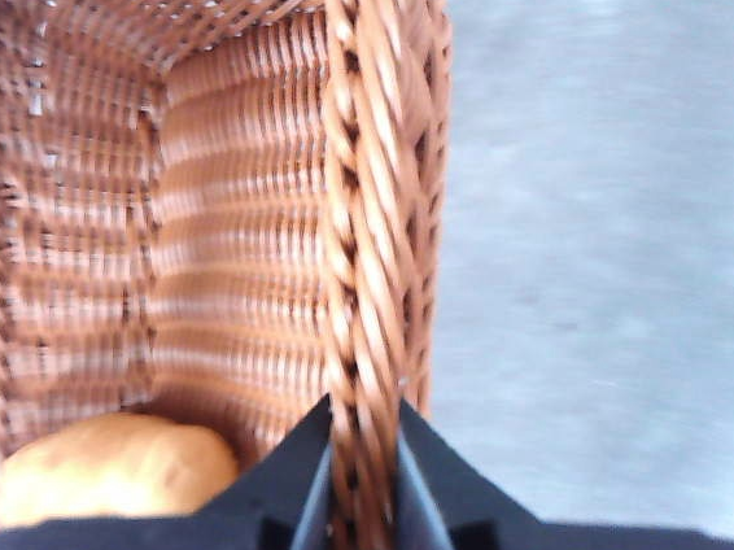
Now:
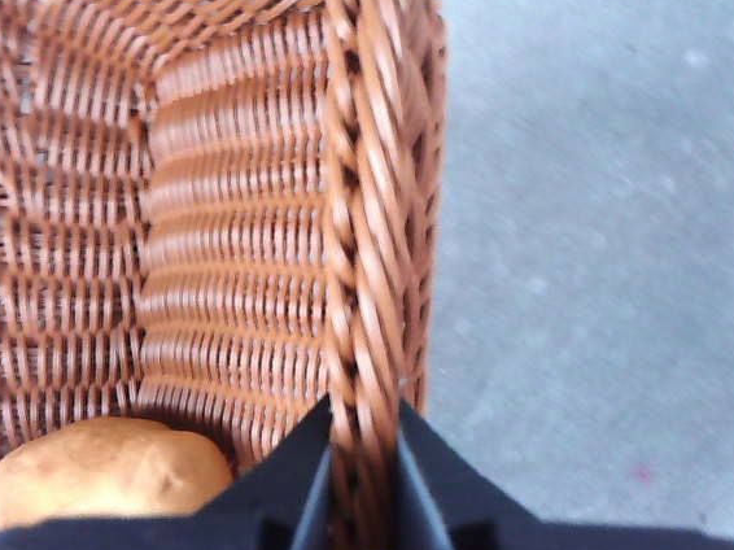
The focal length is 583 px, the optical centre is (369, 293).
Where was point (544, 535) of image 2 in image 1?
on the gripper
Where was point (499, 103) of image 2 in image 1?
[681, 25]
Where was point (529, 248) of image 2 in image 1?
[723, 226]
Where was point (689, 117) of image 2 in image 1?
out of view
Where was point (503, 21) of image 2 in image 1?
out of view
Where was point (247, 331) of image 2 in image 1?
moved
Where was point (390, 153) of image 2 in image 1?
moved
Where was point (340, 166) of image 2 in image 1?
moved
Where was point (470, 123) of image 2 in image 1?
[639, 55]
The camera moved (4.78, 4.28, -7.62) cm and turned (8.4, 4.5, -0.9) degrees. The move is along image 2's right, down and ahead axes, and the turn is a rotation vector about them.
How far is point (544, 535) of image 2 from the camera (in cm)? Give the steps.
Same point in image 1: it moves with the camera, so can't triangulate
Depth ≈ 5.8 cm
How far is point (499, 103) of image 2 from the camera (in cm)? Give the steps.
Same point in image 1: (681, 25)
Lens distortion: small
With the camera's turn undone = (681, 25) rotated by (-8.4, -4.5, 0.9) degrees = (613, 134)
Shift in x = 613 − 499 = 114 px
Pixels from centre = 613 − 369 = 244 px
Depth = (focal length × move right − pixels from centre × move ahead) / shift = (583 × 4.78 − 244 × (-7.62)) / 114 = (2786.74 − (-1859.28)) / 114 = 4646.02 / 114 = 40.8 cm
